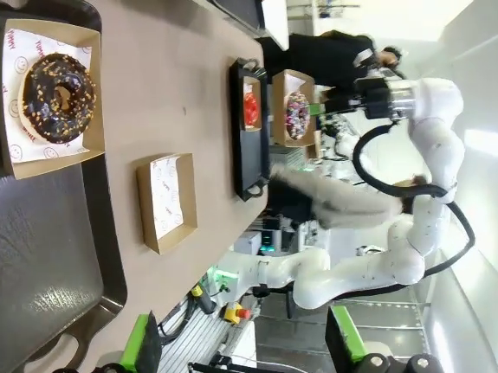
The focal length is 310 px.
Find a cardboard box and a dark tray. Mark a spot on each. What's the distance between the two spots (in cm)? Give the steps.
Cardboard box: pixel (176, 235), depth ~ 53.2 cm
Dark tray: pixel (251, 144), depth ~ 92.9 cm
Gap in the image plane ~ 27.4 cm
Depth gap = 92.9 - 53.2 = 39.7 cm
Straight-line distance = sqrt(gap in the image plane**2 + depth gap**2) = sqrt(27.4**2 + 39.7**2) = 48.2 cm
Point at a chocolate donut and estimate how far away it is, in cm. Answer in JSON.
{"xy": [53, 118], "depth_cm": 24.0}
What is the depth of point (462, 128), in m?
3.03
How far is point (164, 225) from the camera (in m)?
0.52
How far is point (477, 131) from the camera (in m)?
2.63
